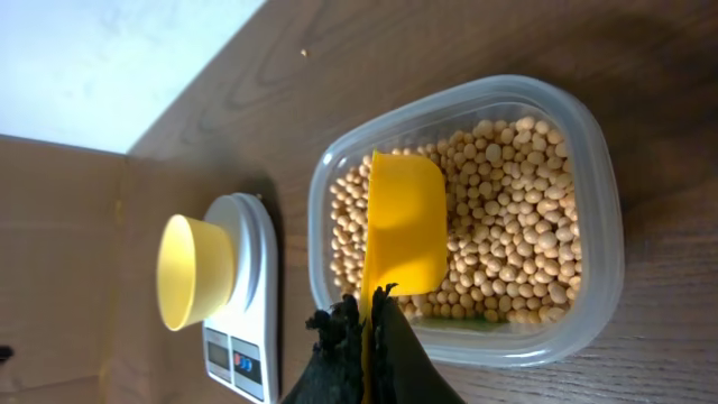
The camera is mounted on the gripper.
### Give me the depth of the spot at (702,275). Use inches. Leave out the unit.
6.0

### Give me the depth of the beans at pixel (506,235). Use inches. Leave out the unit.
6.6

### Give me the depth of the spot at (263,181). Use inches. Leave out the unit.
17.1

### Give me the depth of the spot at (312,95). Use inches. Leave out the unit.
14.9

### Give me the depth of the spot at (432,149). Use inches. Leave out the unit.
7.8

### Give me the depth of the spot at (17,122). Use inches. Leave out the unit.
33.0

